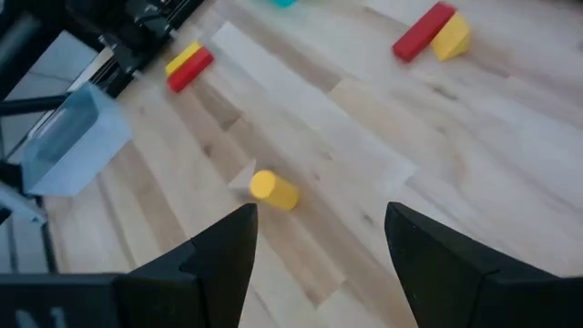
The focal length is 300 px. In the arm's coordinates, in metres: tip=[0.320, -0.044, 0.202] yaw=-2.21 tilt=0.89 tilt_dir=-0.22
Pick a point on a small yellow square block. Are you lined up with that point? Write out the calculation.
Small yellow square block: pixel (450, 44)
Spot straight below the gripper: (407, 268)
Offset right in the image: about 0.083 m
Offset up in the image: about 0.226 m
Image right, in the arm's axes = (cos(yaw), sin(yaw)) = (cos(-2.21), sin(-2.21)) = (-0.597, -0.803)
Image up, in the arm's axes = (-sin(yaw), cos(yaw)) = (0.803, -0.597)
Move = offset right * image right + offset up * image up = 0.083 * (-0.597, -0.803) + 0.226 * (0.803, -0.597) = (0.132, -0.202) m
Goal = tip + move = (0.320, -0.044) + (0.132, -0.202) = (0.452, -0.246) m
Length of the move = sqrt(0.132^2 + (-0.202)^2) = 0.241 m
Lined up (within 0.02 m)? 0.241 >= 0.02, so no
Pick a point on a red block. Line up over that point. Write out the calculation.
Red block: pixel (415, 39)
Spot straight below the gripper: (407, 268)
Offset right in the image: about 0.050 m
Offset up in the image: about 0.246 m
Image right, in the arm's axes = (cos(yaw), sin(yaw)) = (cos(-2.21), sin(-2.21)) = (-0.597, -0.803)
Image up, in the arm's axes = (-sin(yaw), cos(yaw)) = (0.803, -0.597)
Move = offset right * image right + offset up * image up = 0.050 * (-0.597, -0.803) + 0.246 * (0.803, -0.597) = (0.168, -0.187) m
Goal = tip + move = (0.320, -0.044) + (0.168, -0.187) = (0.488, -0.231) m
Length of the move = sqrt(0.168^2 + (-0.187)^2) = 0.251 m
Lined up before moving (within 0.02 m)? 0.251 >= 0.02, so no
